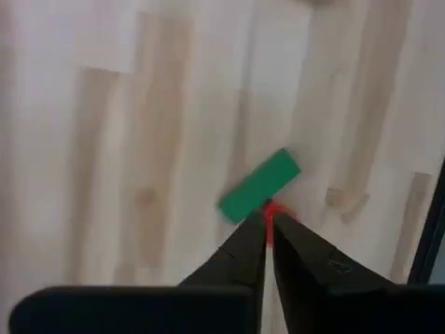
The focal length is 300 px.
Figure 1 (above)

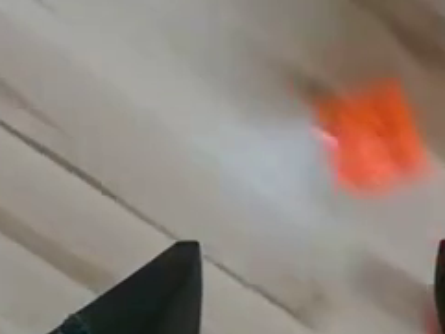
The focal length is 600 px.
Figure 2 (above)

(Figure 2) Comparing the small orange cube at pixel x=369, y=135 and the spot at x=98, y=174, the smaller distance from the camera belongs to the small orange cube at pixel x=369, y=135.
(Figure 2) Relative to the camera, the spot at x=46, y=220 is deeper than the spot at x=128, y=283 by 180 mm.
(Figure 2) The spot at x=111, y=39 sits 237 mm from the camera.
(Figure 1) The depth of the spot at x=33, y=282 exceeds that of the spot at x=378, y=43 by 47 mm.
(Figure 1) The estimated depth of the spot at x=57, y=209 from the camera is 269 mm.
